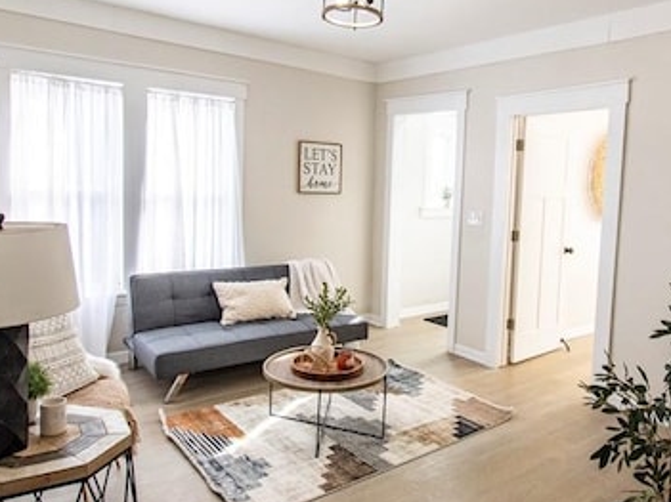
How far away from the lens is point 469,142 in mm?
4417

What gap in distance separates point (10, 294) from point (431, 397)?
111 inches

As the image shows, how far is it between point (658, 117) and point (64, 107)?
387cm

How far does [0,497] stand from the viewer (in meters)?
1.62

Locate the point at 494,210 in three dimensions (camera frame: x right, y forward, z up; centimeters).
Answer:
(129, 426, 33)

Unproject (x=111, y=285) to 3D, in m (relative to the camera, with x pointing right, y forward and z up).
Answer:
(-1.61, 4.08, -0.24)

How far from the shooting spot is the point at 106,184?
396cm

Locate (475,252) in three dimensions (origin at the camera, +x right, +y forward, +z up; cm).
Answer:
(119, 450, -1)

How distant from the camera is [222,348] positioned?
3681mm

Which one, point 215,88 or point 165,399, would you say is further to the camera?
point 215,88

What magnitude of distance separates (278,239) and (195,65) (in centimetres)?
160

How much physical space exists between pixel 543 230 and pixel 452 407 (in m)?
1.81

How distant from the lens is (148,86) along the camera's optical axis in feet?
13.3

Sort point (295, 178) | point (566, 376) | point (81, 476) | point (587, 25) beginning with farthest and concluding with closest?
point (295, 178), point (566, 376), point (587, 25), point (81, 476)

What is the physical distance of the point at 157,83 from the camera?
411 cm

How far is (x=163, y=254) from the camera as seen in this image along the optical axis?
4.30 meters

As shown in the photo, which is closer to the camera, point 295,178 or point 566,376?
point 566,376

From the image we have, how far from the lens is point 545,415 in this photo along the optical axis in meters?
3.43

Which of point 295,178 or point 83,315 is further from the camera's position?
point 295,178

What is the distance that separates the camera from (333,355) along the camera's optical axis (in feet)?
9.93

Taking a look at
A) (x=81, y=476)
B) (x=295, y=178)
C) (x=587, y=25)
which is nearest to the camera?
(x=81, y=476)

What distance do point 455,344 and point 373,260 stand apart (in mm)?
1320

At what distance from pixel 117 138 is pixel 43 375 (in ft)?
7.94
